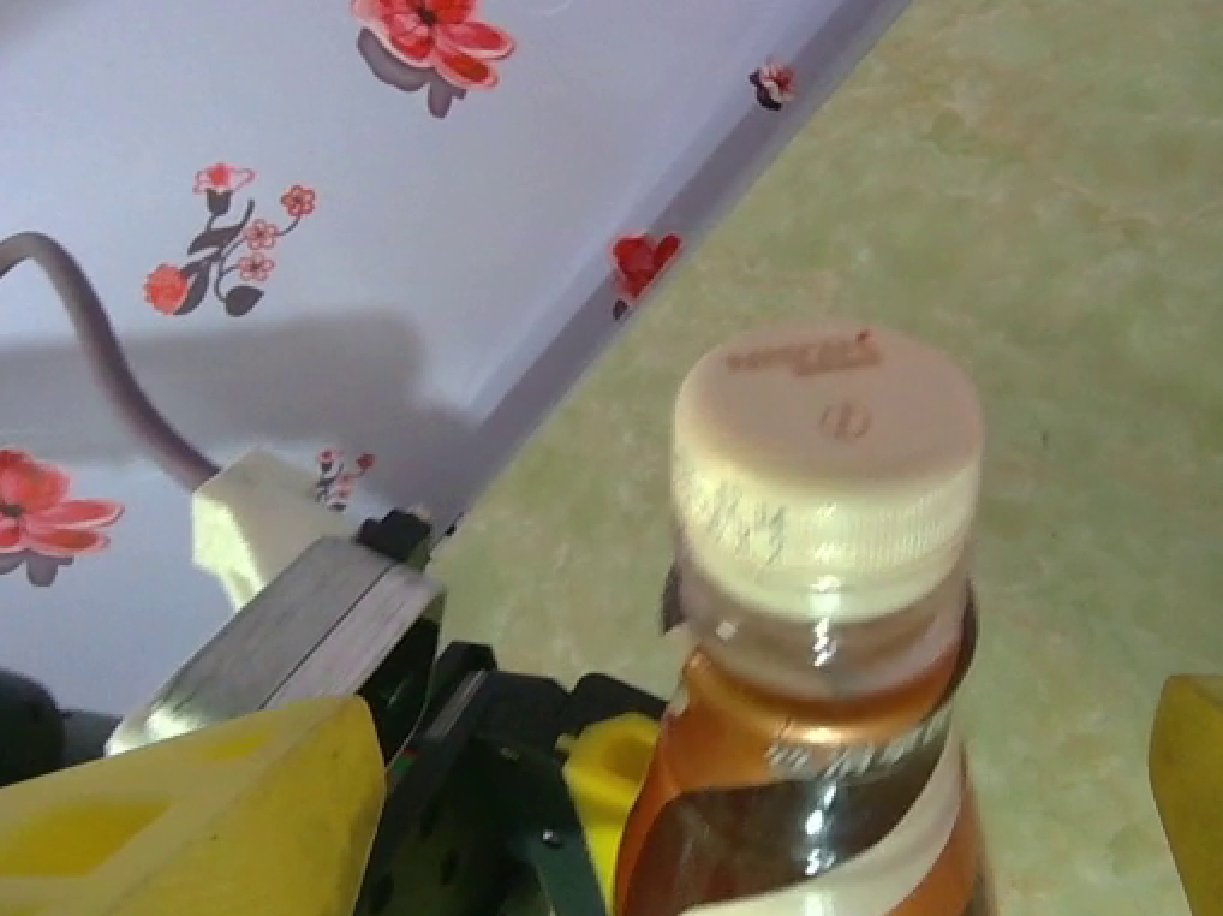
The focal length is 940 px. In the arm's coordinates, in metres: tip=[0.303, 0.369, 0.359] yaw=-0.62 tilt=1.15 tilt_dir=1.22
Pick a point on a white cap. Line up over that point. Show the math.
White cap: at (825, 448)
Going straight down, the gripper lands at: (801, 748)
Offset right in the picture ≈ 0.016 m
Offset up in the picture ≈ 0.020 m
Picture right, in the arm's axes = (cos(yaw), sin(yaw)) = (cos(-0.62), sin(-0.62)) = (0.814, -0.581)
Picture up, in the arm's axes = (-sin(yaw), cos(yaw)) = (0.581, 0.814)
Move = offset right * picture right + offset up * picture up = 0.016 * (0.814, -0.581) + 0.020 * (0.581, 0.814) = (0.025, 0.007) m
New position = tip + move = (0.303, 0.369) + (0.025, 0.007) = (0.328, 0.376) m
Distance to move = sqrt(0.025^2 + 0.007^2) = 0.026 m
Lined up already (within 0.02 m)? 0.026 >= 0.02, so no
